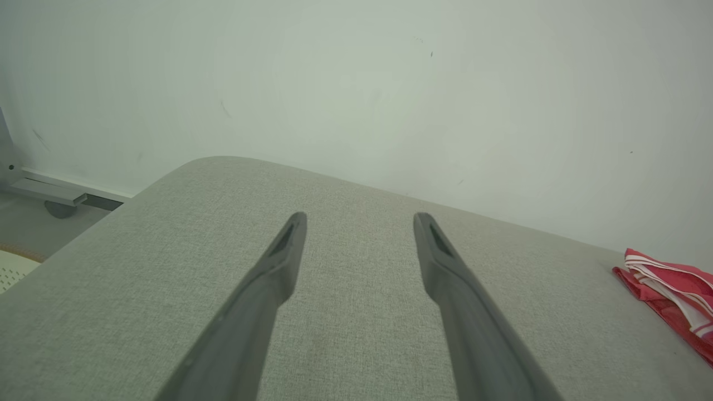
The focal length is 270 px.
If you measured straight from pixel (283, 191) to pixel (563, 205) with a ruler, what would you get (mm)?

718 millimetres

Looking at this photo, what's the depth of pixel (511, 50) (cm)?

53.3 centimetres

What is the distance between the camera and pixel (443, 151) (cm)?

63.3 centimetres

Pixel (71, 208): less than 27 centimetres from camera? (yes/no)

no

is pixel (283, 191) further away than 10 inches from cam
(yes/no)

yes

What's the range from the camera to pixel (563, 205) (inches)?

27.3 inches

